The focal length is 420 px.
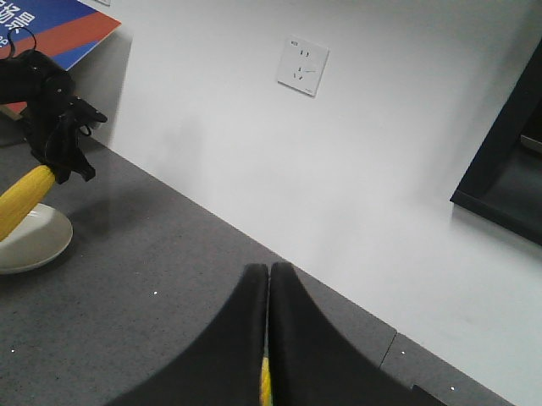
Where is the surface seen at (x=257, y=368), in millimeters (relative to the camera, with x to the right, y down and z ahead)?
(-3, 29, 69)

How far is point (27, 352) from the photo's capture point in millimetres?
573

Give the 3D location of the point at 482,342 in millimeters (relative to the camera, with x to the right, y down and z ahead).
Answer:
(362, 268, 744)

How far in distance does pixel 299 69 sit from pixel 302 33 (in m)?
0.06

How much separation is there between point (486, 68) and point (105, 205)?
755 millimetres

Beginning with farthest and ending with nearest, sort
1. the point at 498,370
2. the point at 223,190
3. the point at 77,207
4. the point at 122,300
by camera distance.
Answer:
the point at 223,190
the point at 77,207
the point at 498,370
the point at 122,300

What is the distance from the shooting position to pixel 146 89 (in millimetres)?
984

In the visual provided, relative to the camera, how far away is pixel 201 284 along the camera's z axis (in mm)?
777

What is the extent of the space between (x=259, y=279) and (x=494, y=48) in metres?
0.64

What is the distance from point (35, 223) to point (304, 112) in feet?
1.77

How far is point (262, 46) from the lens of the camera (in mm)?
796

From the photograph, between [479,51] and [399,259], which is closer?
[479,51]

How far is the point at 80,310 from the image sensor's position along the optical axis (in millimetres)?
653

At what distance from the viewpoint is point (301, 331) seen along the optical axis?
0.266 feet

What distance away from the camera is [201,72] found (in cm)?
88.7

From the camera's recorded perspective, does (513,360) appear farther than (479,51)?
Yes

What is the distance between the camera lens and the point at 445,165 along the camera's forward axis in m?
0.69

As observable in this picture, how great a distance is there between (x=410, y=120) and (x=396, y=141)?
0.137 feet

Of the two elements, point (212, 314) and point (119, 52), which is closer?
point (212, 314)

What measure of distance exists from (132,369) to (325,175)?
0.46 meters

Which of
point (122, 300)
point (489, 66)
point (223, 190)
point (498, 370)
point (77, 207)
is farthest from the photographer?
point (223, 190)

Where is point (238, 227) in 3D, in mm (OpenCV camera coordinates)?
(-84, 85, 961)

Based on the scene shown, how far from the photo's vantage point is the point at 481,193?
1.996ft
